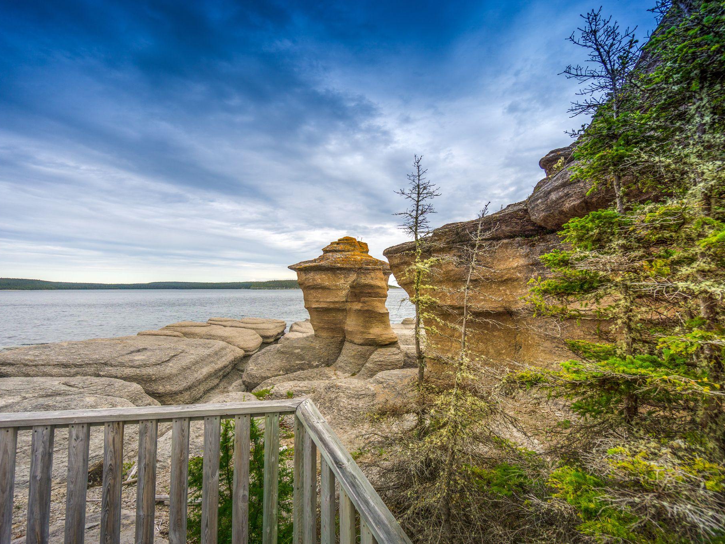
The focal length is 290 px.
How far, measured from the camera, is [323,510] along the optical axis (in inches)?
71.5

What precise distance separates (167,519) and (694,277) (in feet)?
22.3

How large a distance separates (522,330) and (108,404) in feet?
39.2

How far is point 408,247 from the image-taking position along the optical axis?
34.8ft

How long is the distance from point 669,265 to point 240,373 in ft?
58.7

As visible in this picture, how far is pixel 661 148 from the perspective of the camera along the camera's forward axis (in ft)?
8.78

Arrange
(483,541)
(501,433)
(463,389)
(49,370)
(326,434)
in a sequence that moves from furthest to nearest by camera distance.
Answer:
(49,370)
(501,433)
(463,389)
(483,541)
(326,434)

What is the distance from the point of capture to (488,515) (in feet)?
11.3

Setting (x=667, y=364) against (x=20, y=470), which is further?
(x=20, y=470)

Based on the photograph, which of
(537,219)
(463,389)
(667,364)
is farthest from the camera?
(537,219)

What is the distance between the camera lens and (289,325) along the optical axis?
123 feet

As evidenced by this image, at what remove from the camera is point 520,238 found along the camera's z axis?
783 cm

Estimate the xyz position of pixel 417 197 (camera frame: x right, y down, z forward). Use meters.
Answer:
(0.99, -1.30, 5.08)

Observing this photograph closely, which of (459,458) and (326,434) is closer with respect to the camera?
(326,434)

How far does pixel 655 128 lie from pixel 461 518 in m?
4.79

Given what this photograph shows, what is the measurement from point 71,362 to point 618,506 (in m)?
17.1

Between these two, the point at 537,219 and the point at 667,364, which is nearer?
the point at 667,364

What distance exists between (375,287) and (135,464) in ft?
33.3

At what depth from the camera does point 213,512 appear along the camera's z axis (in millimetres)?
2420

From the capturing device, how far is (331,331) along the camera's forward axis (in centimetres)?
1550

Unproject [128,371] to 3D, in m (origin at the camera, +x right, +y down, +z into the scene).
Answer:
(-9.16, 3.93, 12.00)

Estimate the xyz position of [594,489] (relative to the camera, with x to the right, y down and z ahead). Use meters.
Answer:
(1.61, 1.50, 1.93)

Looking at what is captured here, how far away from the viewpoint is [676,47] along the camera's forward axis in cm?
247
